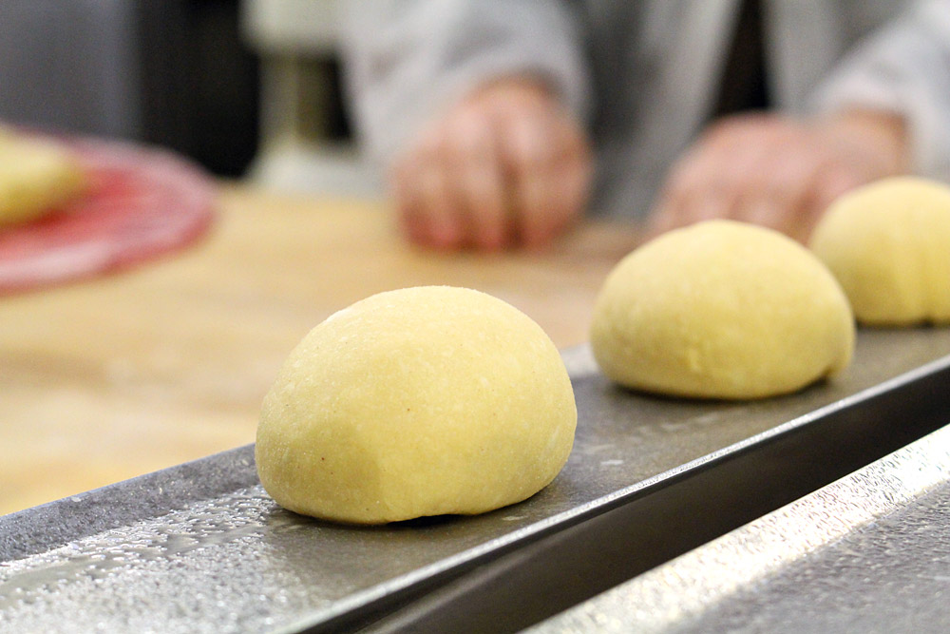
Operator: Is the pale yellow dough @ (415, 409)'s width bigger than 5 centimeters?
Robot: yes
